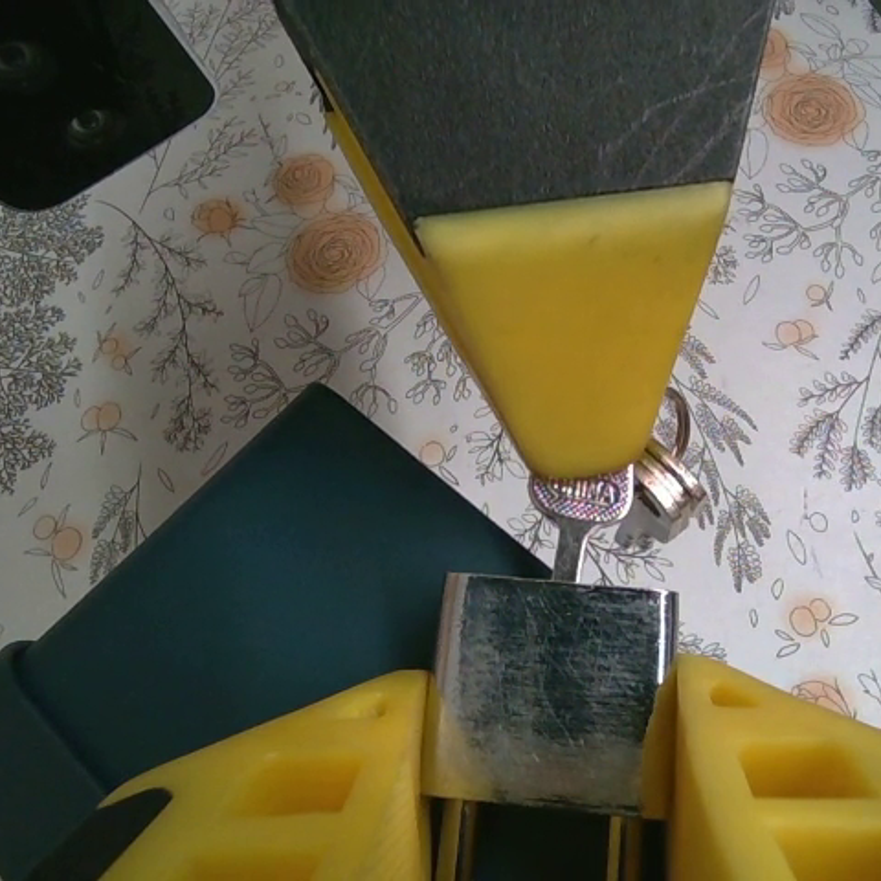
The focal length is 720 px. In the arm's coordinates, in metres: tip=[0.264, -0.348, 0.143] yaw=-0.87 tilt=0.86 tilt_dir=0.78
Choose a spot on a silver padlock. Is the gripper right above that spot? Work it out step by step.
Silver padlock: at (553, 691)
Going straight down, the gripper lands at: (544, 703)
Gap right in the image ~ 0.001 m
Gap up in the image ~ 0.000 m
Image right, in the arm's axes = (cos(yaw), sin(yaw)) = (cos(-0.87), sin(-0.87)) = (0.645, -0.764)
Image up, in the arm's axes = (-sin(yaw), cos(yaw)) = (0.764, 0.645)
Move = gap right * image right + gap up * image up = 0.001 * (0.645, -0.764) + 0.000 * (0.764, 0.645) = (0.001, -0.001) m
New position = tip + move = (0.264, -0.348) + (0.001, -0.001) = (0.265, -0.349) m
Length of the move = sqrt(0.001**2 + (-0.001)**2) = 0.001 m
Lined up (within 0.02 m)? 0.001 < 0.02, so yes
